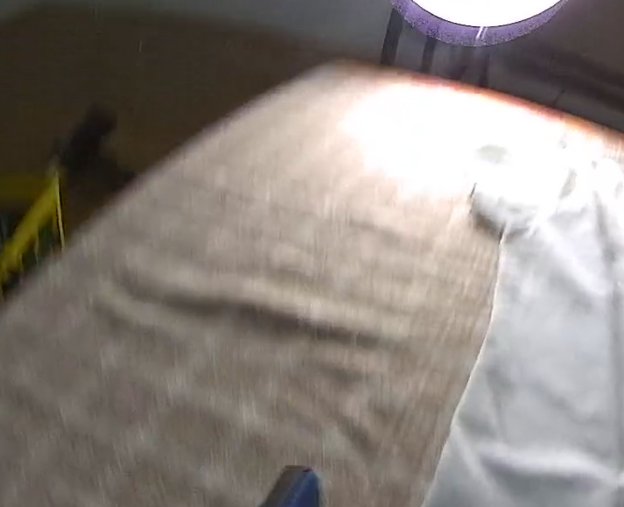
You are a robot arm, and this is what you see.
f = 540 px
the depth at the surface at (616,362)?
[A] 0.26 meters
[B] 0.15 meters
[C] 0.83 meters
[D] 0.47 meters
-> [A] 0.26 meters
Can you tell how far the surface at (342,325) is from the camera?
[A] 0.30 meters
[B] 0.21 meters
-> [A] 0.30 meters
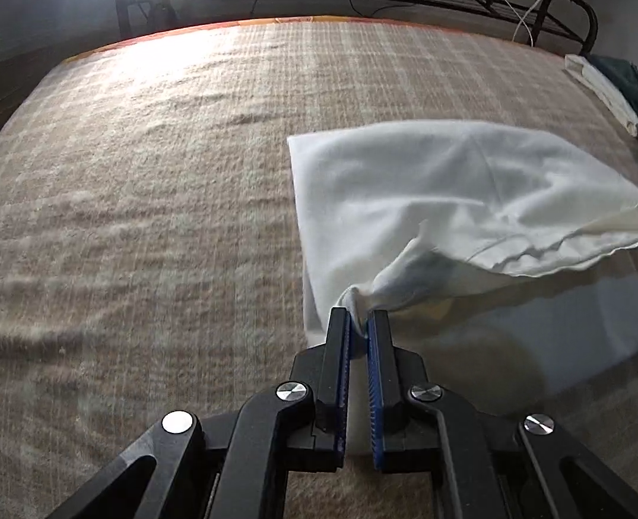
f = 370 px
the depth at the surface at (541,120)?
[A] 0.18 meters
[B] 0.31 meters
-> [B] 0.31 meters
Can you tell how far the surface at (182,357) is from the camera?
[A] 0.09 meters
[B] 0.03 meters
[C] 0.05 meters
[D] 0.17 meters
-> [D] 0.17 meters
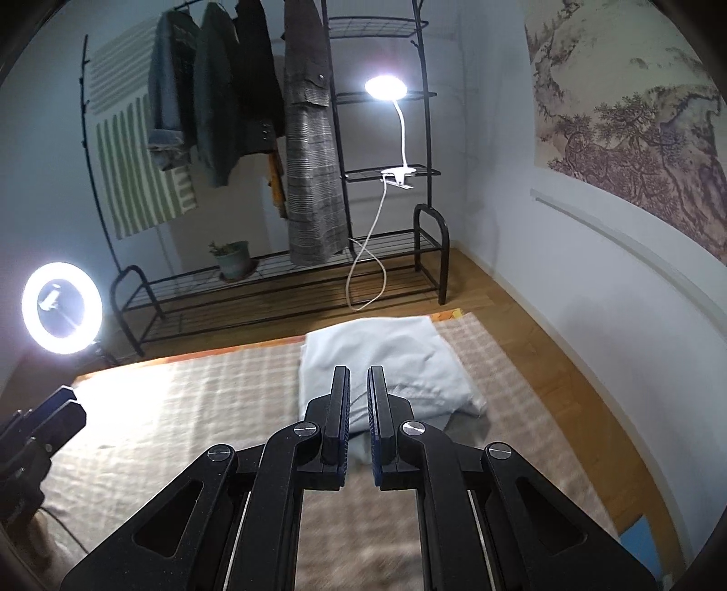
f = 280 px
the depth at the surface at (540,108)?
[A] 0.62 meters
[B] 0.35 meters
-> [A] 0.62 meters
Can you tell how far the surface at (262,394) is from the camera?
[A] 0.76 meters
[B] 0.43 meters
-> [B] 0.43 meters
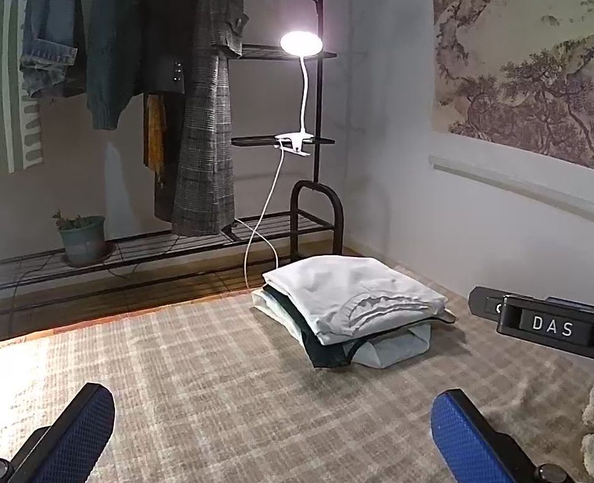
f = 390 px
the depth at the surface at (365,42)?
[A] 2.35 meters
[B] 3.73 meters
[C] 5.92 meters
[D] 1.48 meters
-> [D] 1.48 meters
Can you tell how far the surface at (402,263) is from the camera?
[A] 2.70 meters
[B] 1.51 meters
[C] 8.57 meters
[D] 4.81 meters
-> [B] 1.51 meters
